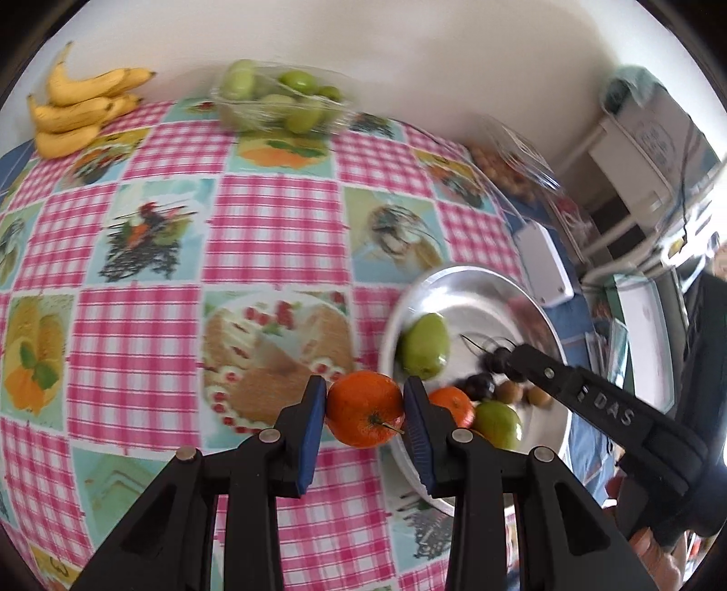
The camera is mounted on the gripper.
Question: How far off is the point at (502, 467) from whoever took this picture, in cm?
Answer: 6.5

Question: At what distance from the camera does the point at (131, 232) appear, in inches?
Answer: 7.1

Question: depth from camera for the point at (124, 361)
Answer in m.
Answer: 0.148

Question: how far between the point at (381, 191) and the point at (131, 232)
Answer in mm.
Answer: 266

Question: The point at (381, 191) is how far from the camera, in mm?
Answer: 295

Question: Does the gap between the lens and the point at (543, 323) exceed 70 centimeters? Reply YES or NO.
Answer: NO

